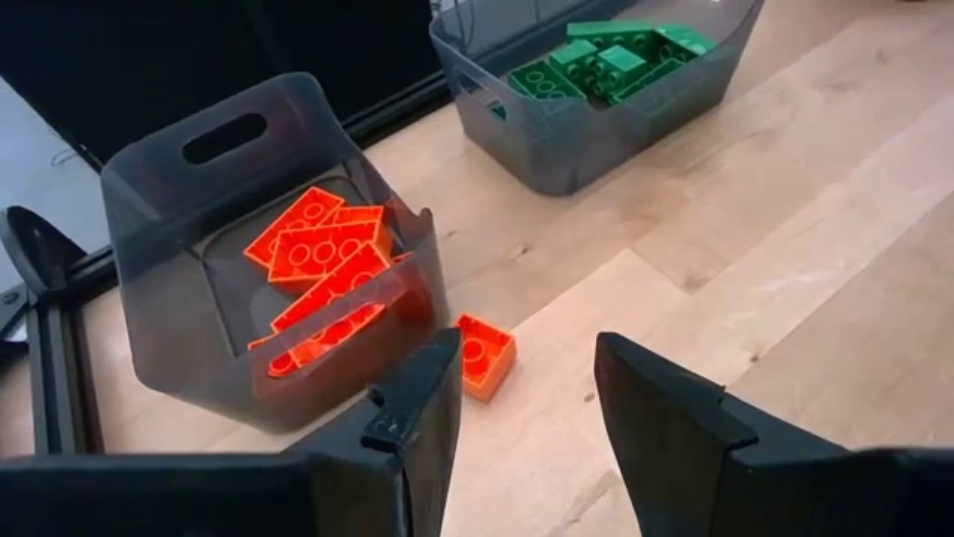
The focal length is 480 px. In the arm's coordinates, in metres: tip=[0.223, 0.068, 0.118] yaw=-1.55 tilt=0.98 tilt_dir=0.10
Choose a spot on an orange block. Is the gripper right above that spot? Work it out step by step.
Orange block: at (488, 342)
Where the gripper would land: (538, 490)
Error right in the image ≈ -0.021 m
Error up in the image ≈ 0.067 m
Image right, in the arm's axes = (cos(yaw), sin(yaw)) = (cos(-1.55), sin(-1.55)) = (0.021, -1.000)
Image up, in the arm's axes = (-sin(yaw), cos(yaw)) = (1.000, 0.021)
Move = error right · image right + error up · image up = -0.021 · (0.021, -1.000) + 0.067 · (1.000, 0.021) = (0.067, 0.022) m
Goal = tip + move = (0.223, 0.068) + (0.067, 0.022) = (0.290, 0.090) m
Length of the move = √(0.067² + 0.022²) = 0.071 m
Lined up (within 0.02 m)? 0.071 ≥ 0.02, so no
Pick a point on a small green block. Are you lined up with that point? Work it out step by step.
Small green block: at (574, 57)
Where the gripper would land: (538, 490)
Error right in the image ≈ 0.046 m
Error up in the image ≈ 0.279 m
Image right, in the arm's axes = (cos(yaw), sin(yaw)) = (cos(-1.55), sin(-1.55)) = (0.021, -1.000)
Image up, in the arm's axes = (-sin(yaw), cos(yaw)) = (1.000, 0.021)
Move = error right · image right + error up · image up = 0.046 · (0.021, -1.000) + 0.279 · (1.000, 0.021) = (0.280, -0.040) m
Goal = tip + move = (0.223, 0.068) + (0.280, -0.040) = (0.503, 0.028) m
Length of the move = √(0.280² + (-0.040)²) = 0.283 m
Lined up (within 0.02 m)? 0.283 ≥ 0.02, so no
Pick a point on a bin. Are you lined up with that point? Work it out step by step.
Bin: at (203, 181)
Where the gripper would land: (538, 490)
Error right in the image ≈ -0.212 m
Error up in the image ≈ 0.191 m
Image right, in the arm's axes = (cos(yaw), sin(yaw)) = (cos(-1.55), sin(-1.55)) = (0.021, -1.000)
Image up, in the arm's axes = (-sin(yaw), cos(yaw)) = (1.000, 0.021)
Move = error right · image right + error up · image up = -0.212 · (0.021, -1.000) + 0.191 · (1.000, 0.021) = (0.187, 0.216) m
Goal = tip + move = (0.223, 0.068) + (0.187, 0.216) = (0.410, 0.284) m
Length of the move = √(0.187² + 0.216²) = 0.286 m
Lined up (within 0.02 m)? 0.286 ≥ 0.02, so no
